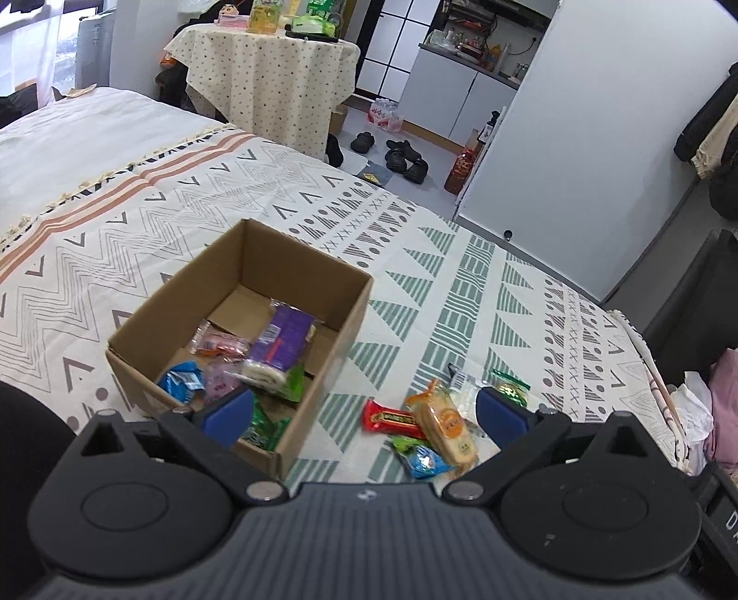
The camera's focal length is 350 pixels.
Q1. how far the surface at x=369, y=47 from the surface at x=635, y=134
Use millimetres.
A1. Around 2611 mm, point to point.

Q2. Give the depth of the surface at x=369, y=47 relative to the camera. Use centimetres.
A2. 259.3 cm, roughly.

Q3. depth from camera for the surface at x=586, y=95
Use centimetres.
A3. It's roughly 103.9 cm from the lens.

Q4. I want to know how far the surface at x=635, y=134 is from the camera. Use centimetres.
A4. 100.1 cm.

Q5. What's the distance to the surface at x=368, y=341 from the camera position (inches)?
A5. About 15.9 in.

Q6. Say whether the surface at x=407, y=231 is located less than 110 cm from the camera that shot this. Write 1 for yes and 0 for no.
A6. 1

